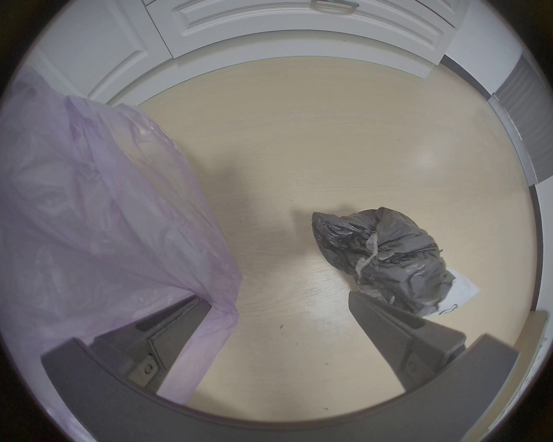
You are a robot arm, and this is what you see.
Tell me how far into the scene the spot at pixel column 223, row 139 sits, measured from the camera. Use a full sentence.
The camera sees the spot at pixel column 223, row 139 at a depth of 22.4 centimetres.
Any idea how far the spot at pixel column 268, row 231 is from the spot at pixel column 223, row 139? Use a full sentence.
As the crow flies, the spot at pixel column 268, row 231 to the spot at pixel column 223, row 139 is 17.4 centimetres.
Please determine how far apart the spot at pixel column 312, row 290 and the spot at pixel column 323, row 145 are. Use a full sentence.
The direct distance between the spot at pixel column 312, row 290 and the spot at pixel column 323, row 145 works out to 20.4 centimetres.
